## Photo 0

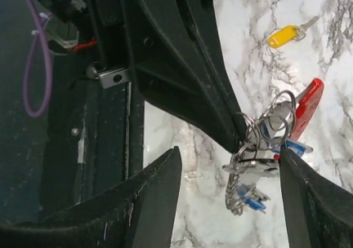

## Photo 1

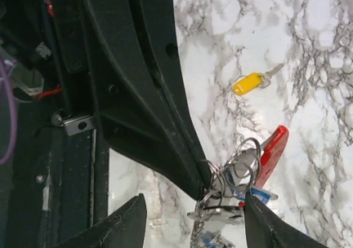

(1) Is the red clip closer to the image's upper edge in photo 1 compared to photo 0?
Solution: No.
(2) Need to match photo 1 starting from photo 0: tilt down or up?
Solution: Up.
